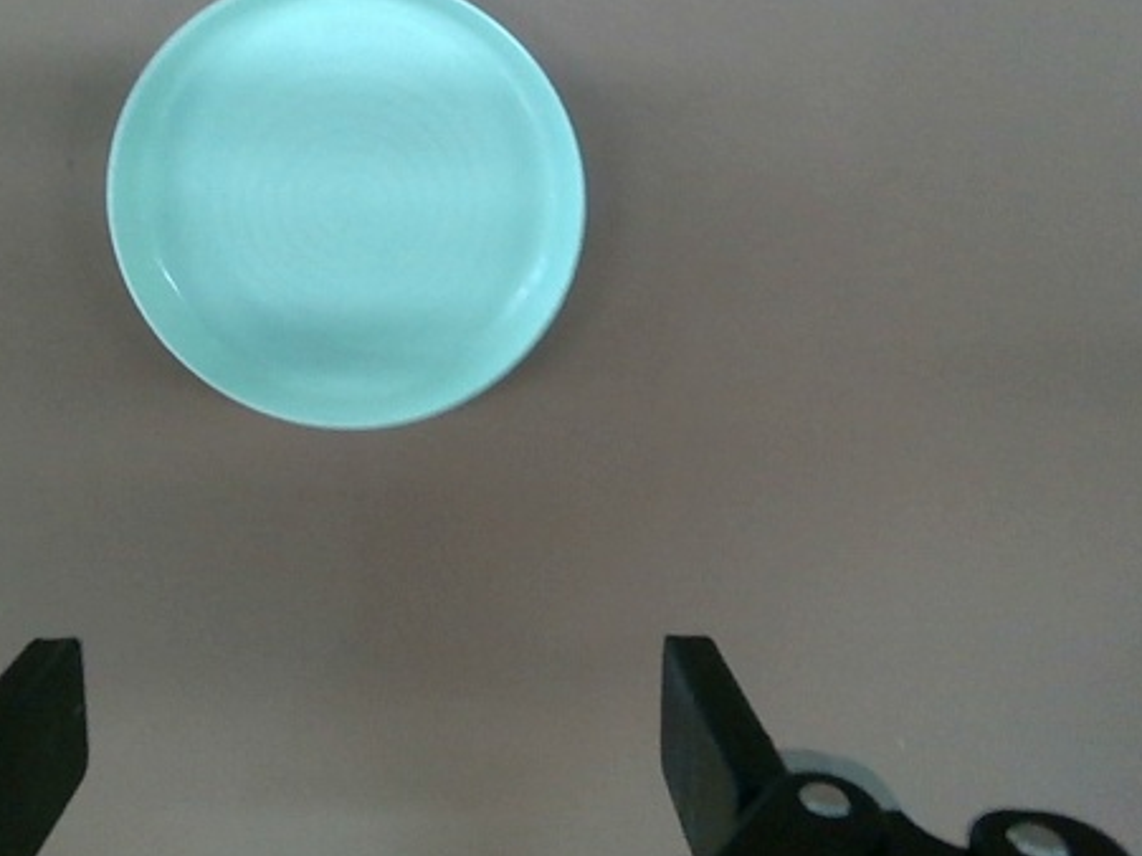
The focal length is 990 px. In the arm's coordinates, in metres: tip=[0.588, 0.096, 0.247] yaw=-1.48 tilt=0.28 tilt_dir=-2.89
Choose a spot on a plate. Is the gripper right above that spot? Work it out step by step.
Plate: at (345, 178)
Spot straight below the gripper: (379, 223)
Error right in the image ≈ -0.013 m
Error up in the image ≈ 0.019 m
Image right, in the arm's axes = (cos(yaw), sin(yaw)) = (cos(-1.48), sin(-1.48)) = (0.091, -0.996)
Image up, in the arm's axes = (-sin(yaw), cos(yaw)) = (0.996, 0.091)
Move = error right × image right + error up × image up = -0.013 × (0.091, -0.996) + 0.019 × (0.996, 0.091) = (0.018, 0.015) m
New position = tip + move = (0.588, 0.096) + (0.018, 0.015) = (0.606, 0.111) m
Distance to move = √(0.018² + 0.015²) = 0.023 m
Lined up (within 0.02 m)? 0.023 ≥ 0.02, so no
